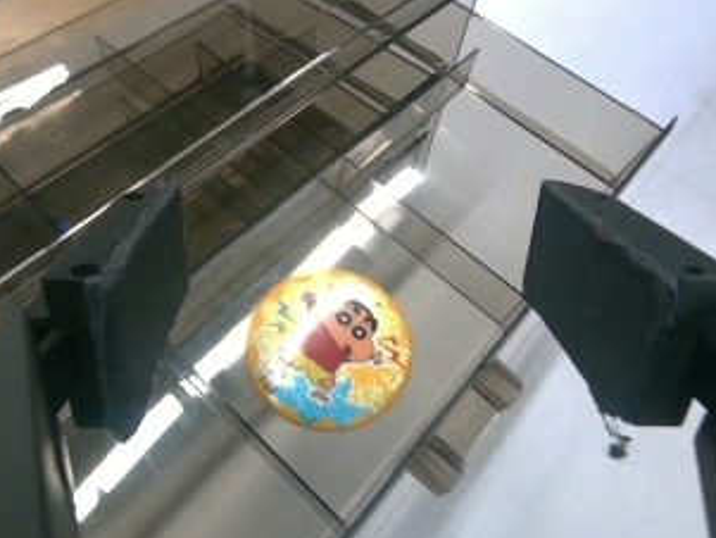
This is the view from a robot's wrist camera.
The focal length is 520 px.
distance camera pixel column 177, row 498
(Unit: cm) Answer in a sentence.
Along the camera's viewing axis, pixel column 177, row 498 is 17.7 cm out.
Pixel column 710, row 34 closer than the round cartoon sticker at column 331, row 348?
No
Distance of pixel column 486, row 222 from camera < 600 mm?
Yes
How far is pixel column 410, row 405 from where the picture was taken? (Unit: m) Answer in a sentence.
The range from the camera to pixel column 410, row 405 is 0.204 m.
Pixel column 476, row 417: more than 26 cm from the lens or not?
No
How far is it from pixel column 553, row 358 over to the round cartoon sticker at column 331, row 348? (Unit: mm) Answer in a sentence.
The real-world distance between pixel column 553, row 358 and the round cartoon sticker at column 331, row 348 is approximately 126 mm.
